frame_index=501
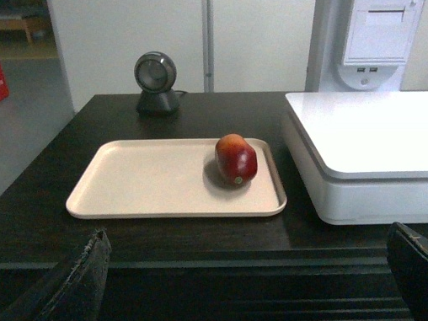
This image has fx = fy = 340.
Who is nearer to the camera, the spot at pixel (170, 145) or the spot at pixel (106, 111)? spot at pixel (170, 145)
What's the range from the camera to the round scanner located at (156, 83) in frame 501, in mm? 747
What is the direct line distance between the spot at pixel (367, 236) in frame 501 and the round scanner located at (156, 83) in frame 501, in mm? 533
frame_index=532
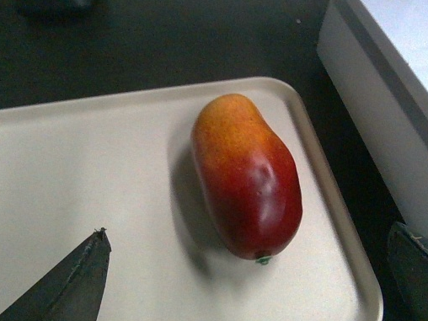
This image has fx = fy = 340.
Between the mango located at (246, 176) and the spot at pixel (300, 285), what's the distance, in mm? 78
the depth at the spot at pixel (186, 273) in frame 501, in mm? 397
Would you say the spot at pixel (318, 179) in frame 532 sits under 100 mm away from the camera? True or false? False
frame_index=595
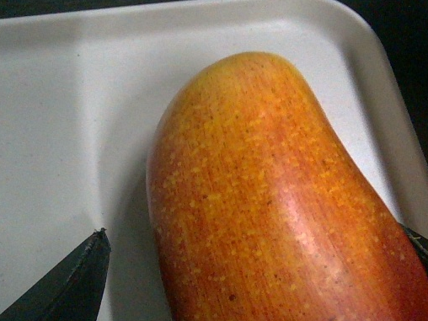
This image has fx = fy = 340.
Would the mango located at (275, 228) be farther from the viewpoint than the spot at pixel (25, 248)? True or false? False
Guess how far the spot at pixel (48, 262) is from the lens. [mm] 108
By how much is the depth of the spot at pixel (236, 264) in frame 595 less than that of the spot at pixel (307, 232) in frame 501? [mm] 350
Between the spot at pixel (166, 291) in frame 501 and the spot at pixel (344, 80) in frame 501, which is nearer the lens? spot at pixel (166, 291) in frame 501
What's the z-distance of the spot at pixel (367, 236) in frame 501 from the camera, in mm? 401
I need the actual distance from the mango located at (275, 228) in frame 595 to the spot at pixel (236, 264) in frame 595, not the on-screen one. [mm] 10
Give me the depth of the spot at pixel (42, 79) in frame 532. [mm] 333
